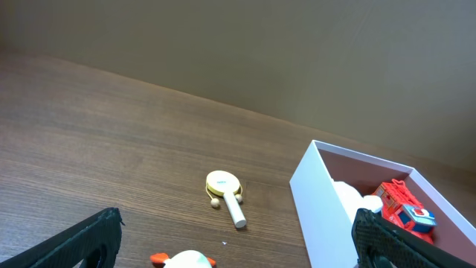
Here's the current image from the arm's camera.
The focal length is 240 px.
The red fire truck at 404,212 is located 343 mm from the end effector's fingertips.
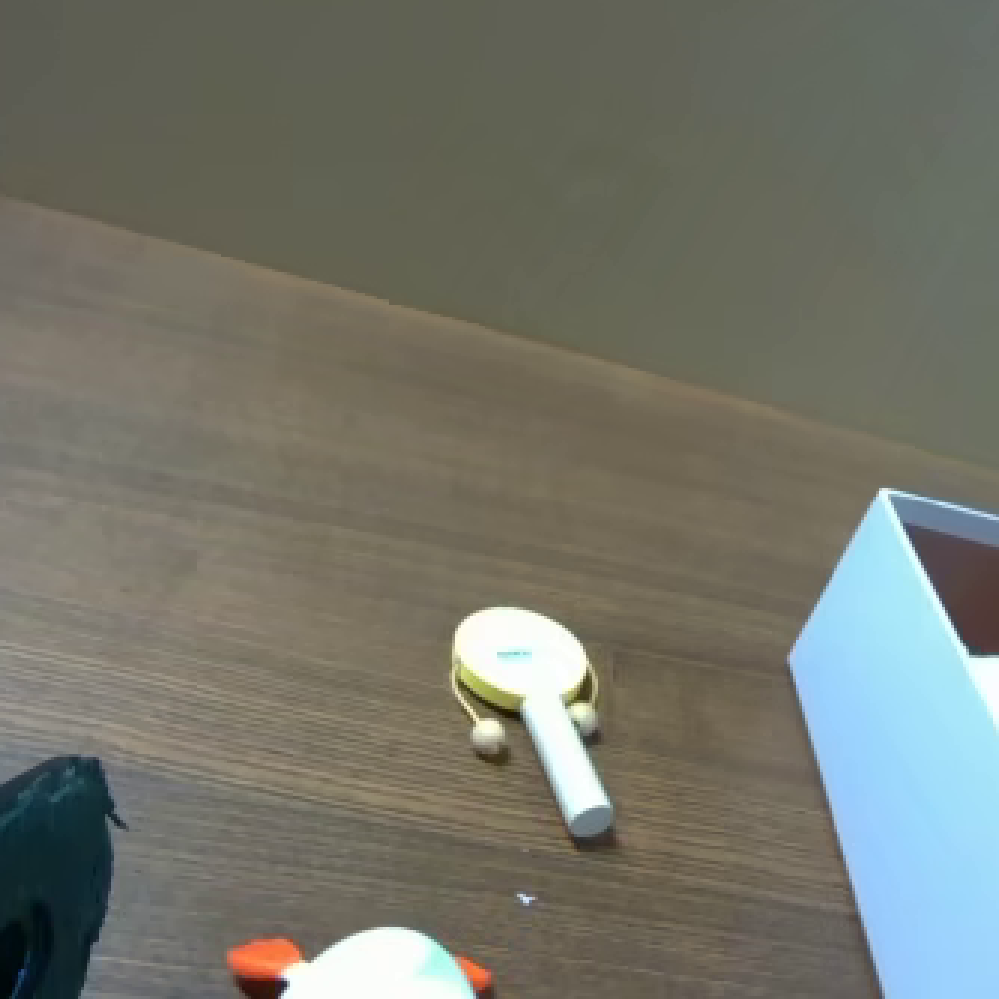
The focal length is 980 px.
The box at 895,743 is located 249 mm from the end effector's fingertips.
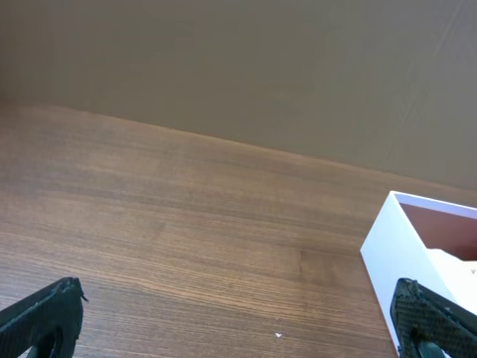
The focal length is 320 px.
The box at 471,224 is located 385 mm from the end effector's fingertips.
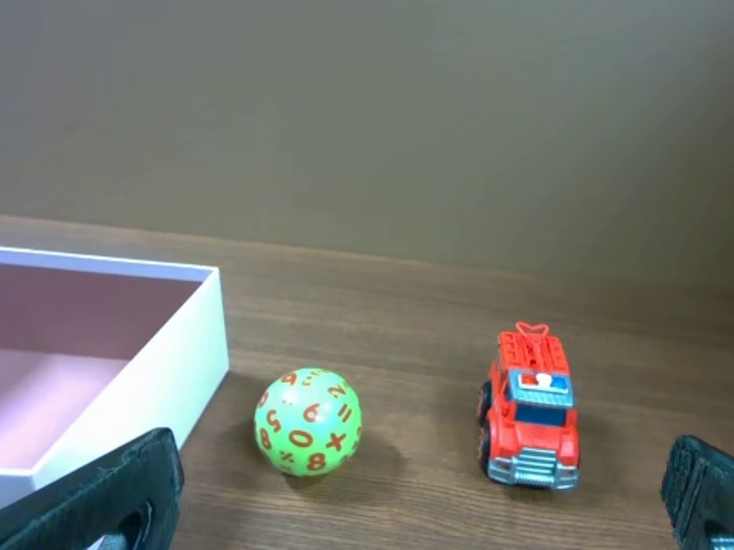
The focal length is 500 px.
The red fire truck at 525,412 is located 221 mm from the end effector's fingertips.
